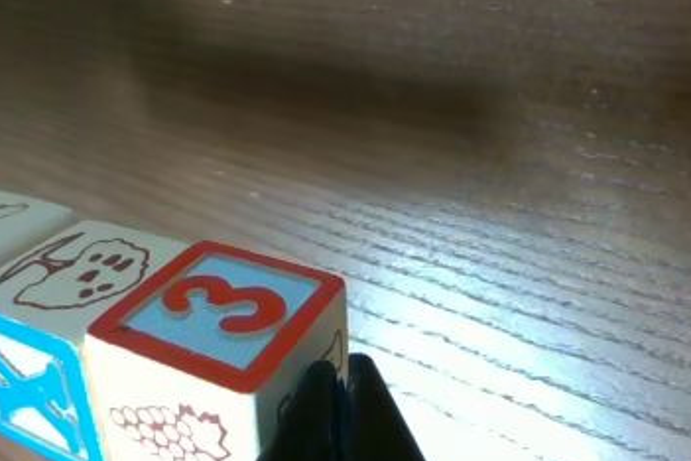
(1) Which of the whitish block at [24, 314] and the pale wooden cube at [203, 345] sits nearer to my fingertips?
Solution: The pale wooden cube.
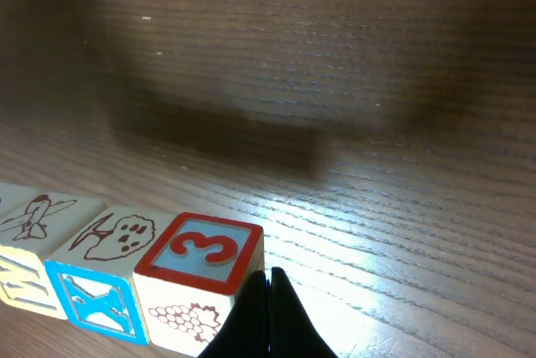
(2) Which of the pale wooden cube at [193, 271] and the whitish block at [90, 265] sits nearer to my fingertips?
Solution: The pale wooden cube.
